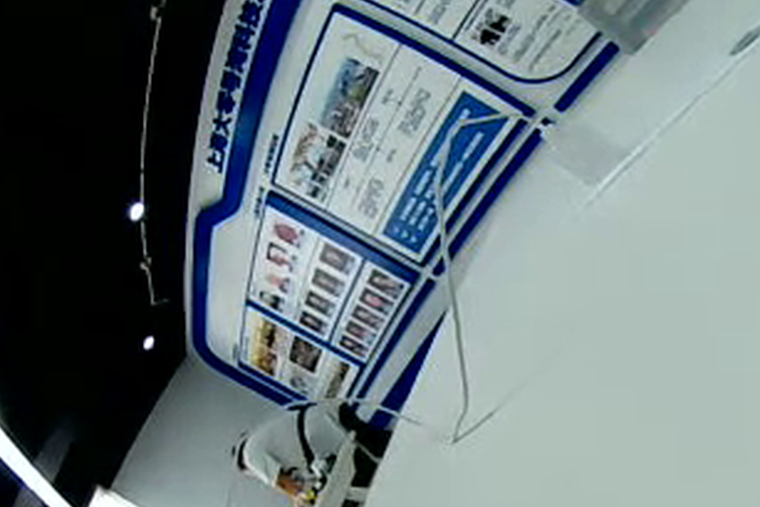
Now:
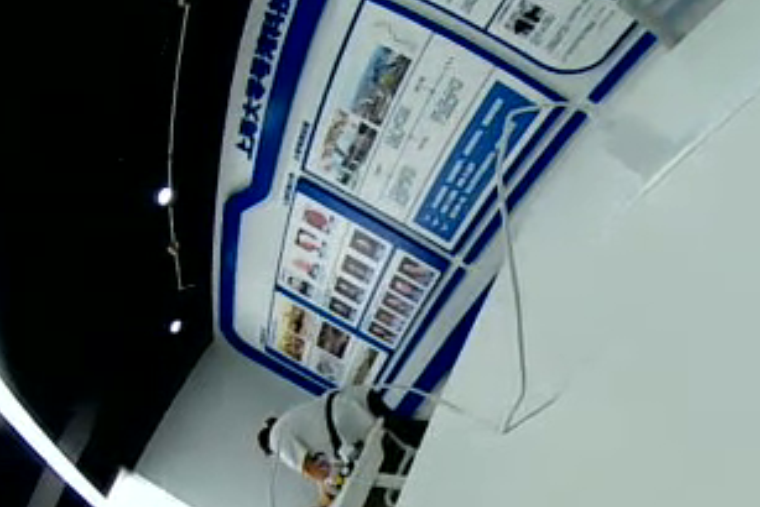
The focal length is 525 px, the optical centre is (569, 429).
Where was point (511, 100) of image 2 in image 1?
[477, 110]
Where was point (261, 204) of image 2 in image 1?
[231, 218]
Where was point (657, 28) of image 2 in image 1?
[619, 37]
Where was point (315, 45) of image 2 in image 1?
[284, 58]
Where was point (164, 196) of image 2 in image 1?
[136, 211]
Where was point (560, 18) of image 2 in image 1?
[526, 27]
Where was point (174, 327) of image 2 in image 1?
[147, 344]
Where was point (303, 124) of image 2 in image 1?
[272, 138]
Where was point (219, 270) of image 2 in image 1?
[191, 286]
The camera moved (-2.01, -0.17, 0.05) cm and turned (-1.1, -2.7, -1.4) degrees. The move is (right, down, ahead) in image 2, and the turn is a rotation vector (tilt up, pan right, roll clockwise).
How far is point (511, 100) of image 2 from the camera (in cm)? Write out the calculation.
In image 1: (477, 110)
Lens distortion: too large to triangulate
Depth ≈ 191.8 cm
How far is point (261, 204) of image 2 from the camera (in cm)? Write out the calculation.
In image 1: (231, 218)
Lens distortion: too large to triangulate
Depth ≈ 257.8 cm
